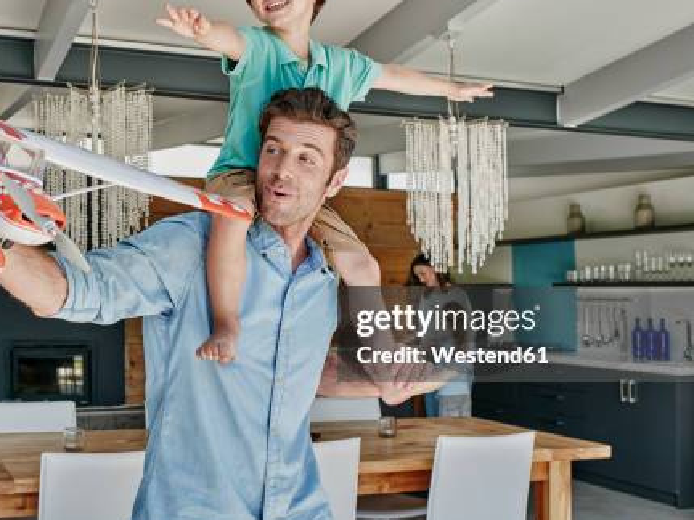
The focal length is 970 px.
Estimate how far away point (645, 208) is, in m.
7.812
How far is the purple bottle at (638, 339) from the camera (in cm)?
765.0
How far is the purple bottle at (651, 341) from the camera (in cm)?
755.1
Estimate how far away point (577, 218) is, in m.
8.680
